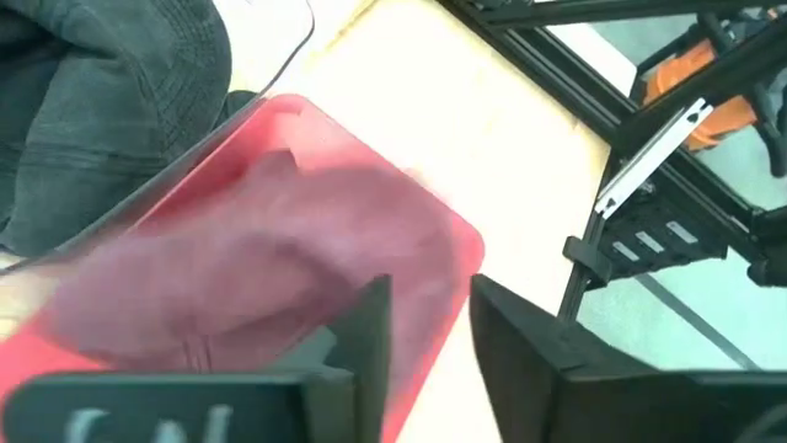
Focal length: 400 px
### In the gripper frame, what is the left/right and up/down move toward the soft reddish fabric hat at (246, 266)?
Left: 10.5 centimetres / down: 5.4 centimetres

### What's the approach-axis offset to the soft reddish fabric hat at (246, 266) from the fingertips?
13.0 centimetres

